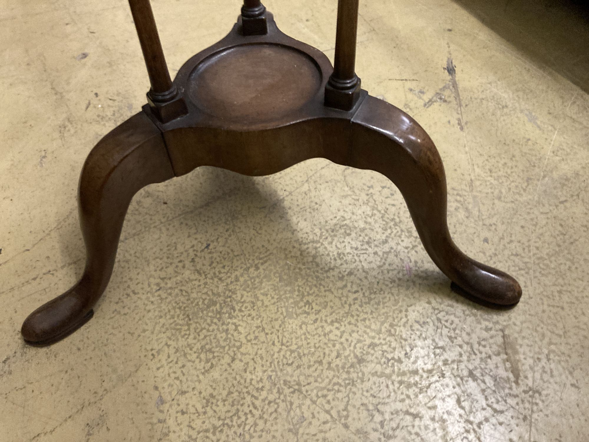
Farther one, the circular platform or point (x=469, y=152)?
Answer:
point (x=469, y=152)
Let me know the depth of the mahogany washstand base near (x=258, y=138).
Answer:
about 624 mm
How far away does point (x=371, y=294) sit from the point where this was shot?
Answer:
about 729 mm
Give me the range from the camera to point (x=496, y=337).
Answer:
about 694 mm
Give the 3D distance separating the mahogany washstand base near (x=258, y=138) and the circular platform near (x=254, y=82).
Answer:
about 79 mm
Tell me how far into the scene point (x=34, y=323) sits, measured from the camera.
Answer:
about 688 mm
